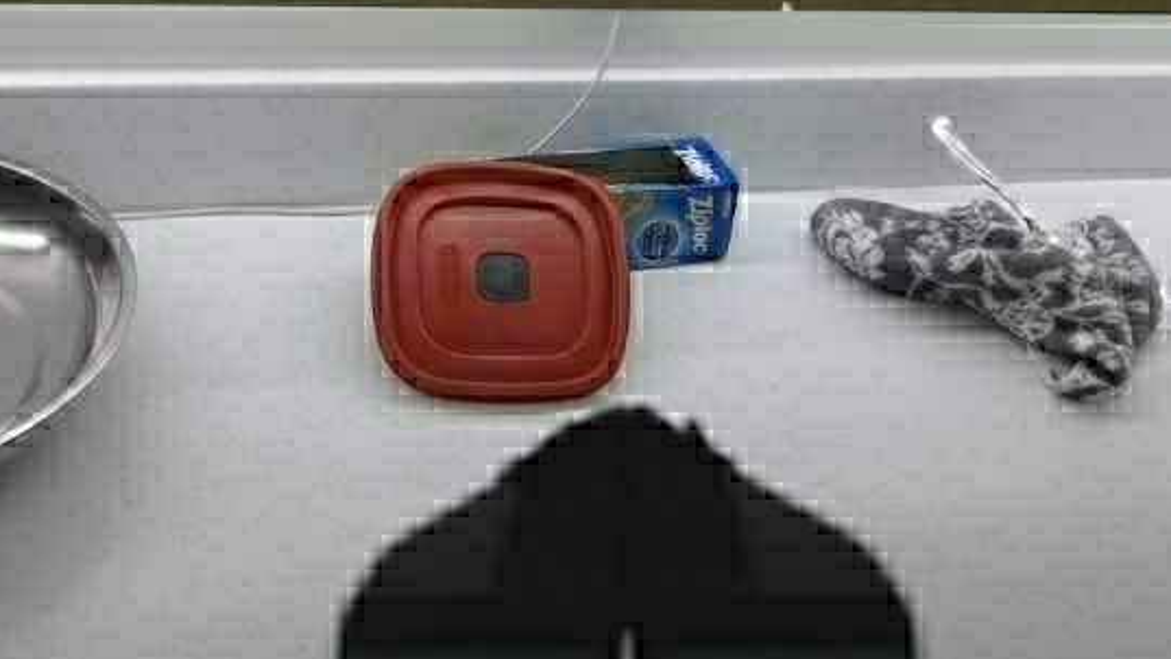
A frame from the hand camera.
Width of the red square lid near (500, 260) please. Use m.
0.136
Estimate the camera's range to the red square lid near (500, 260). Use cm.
79.3
